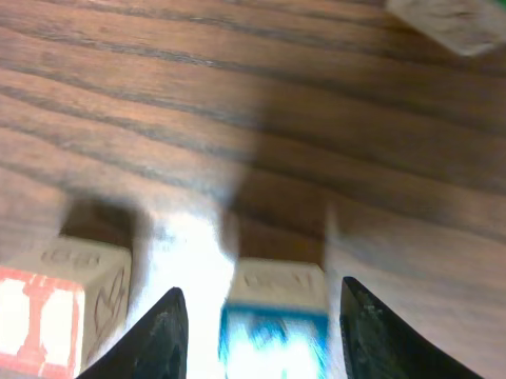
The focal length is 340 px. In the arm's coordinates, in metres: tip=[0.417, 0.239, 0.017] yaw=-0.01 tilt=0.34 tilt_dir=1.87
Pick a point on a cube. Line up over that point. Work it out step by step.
Cube: at (57, 291)
Going straight down, the gripper lands at: (253, 312)
Error right in the image ≈ -0.055 m
Error up in the image ≈ 0.004 m
Image right, in the arm's axes = (cos(yaw), sin(yaw)) = (cos(-0.01), sin(-0.01)) = (1.000, -0.010)
Image up, in the arm's axes = (-sin(yaw), cos(yaw)) = (0.010, 1.000)
Move = error right * image right + error up * image up = -0.055 * (1.000, -0.010) + 0.004 * (0.010, 1.000) = (-0.055, 0.005) m
Goal = tip + move = (0.417, 0.239) + (-0.055, 0.005) = (0.362, 0.244) m
Length of the move = sqrt((-0.055)^2 + 0.005^2) = 0.055 m
Lined up to begin with (within 0.02 m)? 0.055 >= 0.02, so no
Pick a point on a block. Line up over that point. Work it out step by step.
Block: at (274, 310)
Going straight down, the gripper lands at: (253, 312)
Error right in the image ≈ 0.006 m
Error up in the image ≈ 0.004 m
Image right, in the arm's axes = (cos(yaw), sin(yaw)) = (cos(-0.01), sin(-0.01)) = (1.000, -0.010)
Image up, in the arm's axes = (-sin(yaw), cos(yaw)) = (0.010, 1.000)
Move = error right * image right + error up * image up = 0.006 * (1.000, -0.010) + 0.004 * (0.010, 1.000) = (0.006, 0.004) m
Goal = tip + move = (0.417, 0.239) + (0.006, 0.004) = (0.423, 0.243) m
Length of the move = sqrt(0.006^2 + 0.004^2) = 0.007 m
Lined up to begin with (within 0.02 m)? 0.007 < 0.02, so yes
